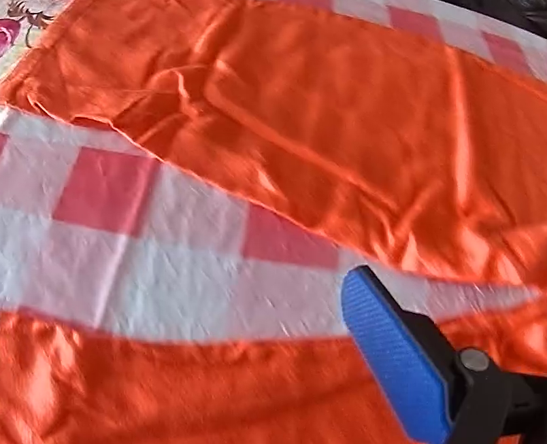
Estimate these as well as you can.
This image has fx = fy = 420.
What's the straight distance from the spot at pixel [247, 203] over to the spot at pixel [301, 251] (inches)?
1.7 inches.

What's the straight distance from the spot at pixel [92, 407] over to the spot at pixel [59, 323] (inches)?
1.9 inches.

What's the straight distance from the spot at pixel [239, 242] over to the spot at pixel [226, 378] (inches)?
2.9 inches.

Estimate the camera's range to the spot at pixel [271, 248]. (in inches)
9.2 inches.

How much distance separates the camera from the spot at pixel [226, 378] (inches)?
7.8 inches.

the depth at the spot at pixel [92, 407] (inches)?
7.0 inches.

